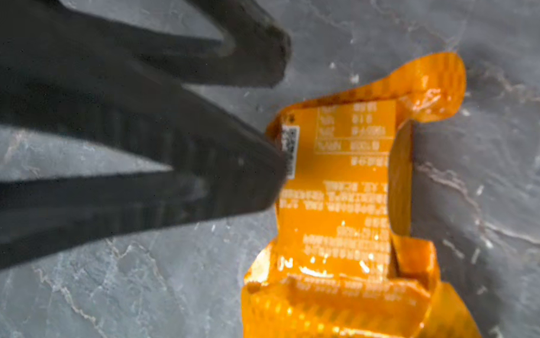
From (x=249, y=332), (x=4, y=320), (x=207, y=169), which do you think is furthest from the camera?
(x=4, y=320)

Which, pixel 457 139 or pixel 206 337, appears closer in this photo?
pixel 457 139

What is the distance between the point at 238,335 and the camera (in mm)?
128

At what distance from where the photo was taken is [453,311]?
0.078 metres

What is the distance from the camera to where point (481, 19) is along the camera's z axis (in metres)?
0.097

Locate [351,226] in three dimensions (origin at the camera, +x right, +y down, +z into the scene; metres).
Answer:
(0.019, 0.013, 0.091)

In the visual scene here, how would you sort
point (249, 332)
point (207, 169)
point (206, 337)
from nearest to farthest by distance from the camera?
1. point (207, 169)
2. point (249, 332)
3. point (206, 337)

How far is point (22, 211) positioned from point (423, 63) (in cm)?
8.5

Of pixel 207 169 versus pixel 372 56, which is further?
pixel 372 56

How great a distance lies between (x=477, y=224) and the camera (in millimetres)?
89

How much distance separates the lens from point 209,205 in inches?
3.35

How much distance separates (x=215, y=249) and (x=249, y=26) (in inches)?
2.80

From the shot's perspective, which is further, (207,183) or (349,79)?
(349,79)

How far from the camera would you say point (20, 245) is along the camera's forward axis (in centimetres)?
8.3

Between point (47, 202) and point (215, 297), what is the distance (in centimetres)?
6.7

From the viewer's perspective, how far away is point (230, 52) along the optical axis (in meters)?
0.107

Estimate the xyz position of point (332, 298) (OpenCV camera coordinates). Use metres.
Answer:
(0.015, 0.029, 0.092)

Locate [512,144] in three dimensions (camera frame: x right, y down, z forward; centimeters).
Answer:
(5.9, -0.6, 8.7)

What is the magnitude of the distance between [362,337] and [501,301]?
3.4 cm

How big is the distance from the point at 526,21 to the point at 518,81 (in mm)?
14

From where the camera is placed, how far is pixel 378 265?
86 mm

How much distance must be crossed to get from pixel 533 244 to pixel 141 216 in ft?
0.279

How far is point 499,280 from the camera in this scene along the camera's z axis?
3.29 inches
